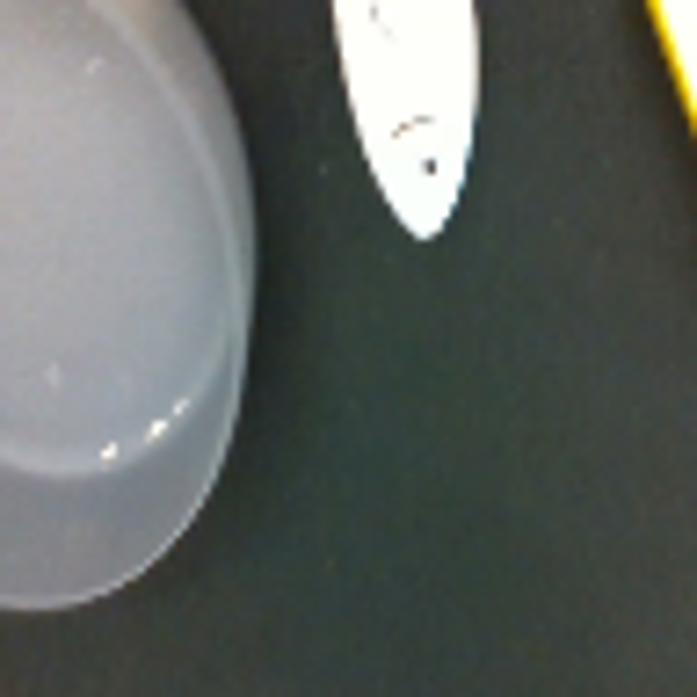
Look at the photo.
How far does the camera sit from the utensil located at (402, 76)? 21.4 cm
Work out how far the pan located at (54, 294) is from the camera's viewpoint. 25.4 cm
From the camera, how far is the spot at (90, 228)? 24.7 cm
closer one? the spot at (511, 279) / the spot at (693, 54) the spot at (693, 54)
Now find how far the utensil located at (402, 76) is from the spot at (511, 279). 5.2 cm
Give me the direct distance from the spot at (431, 257) to the pan located at (54, 294). 10.7 cm
How far is the spot at (315, 490) from me, looking through this camera? 26.4 cm
How far away from the viewer does the spot at (18, 323) sit? 25.7 cm
